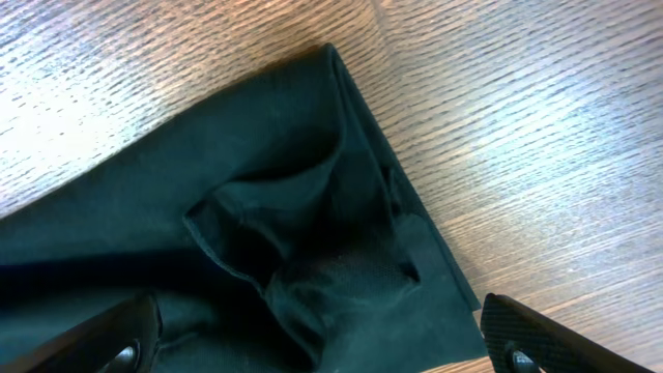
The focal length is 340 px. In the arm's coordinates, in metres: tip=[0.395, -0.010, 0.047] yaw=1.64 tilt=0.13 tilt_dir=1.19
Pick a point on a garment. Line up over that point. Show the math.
Garment: at (252, 216)
Spot straight below the gripper: (313, 210)
Error right in the image ≈ -0.025 m
Error up in the image ≈ 0.000 m
Image right, in the arm's axes = (cos(yaw), sin(yaw)) = (cos(1.64), sin(1.64)) = (-0.069, 0.998)
Image up, in the arm's axes = (-sin(yaw), cos(yaw)) = (-0.998, -0.069)
Move = error right · image right + error up · image up = -0.025 · (-0.069, 0.998) + 0.000 · (-0.998, -0.069) = (0.002, -0.025) m
New position = tip + move = (0.395, -0.010) + (0.002, -0.025) = (0.397, -0.035) m
Length of the move = √(0.002² + (-0.025)²) = 0.025 m
Lined up before moving (within 0.02 m)? 0.025 ≥ 0.02, so no
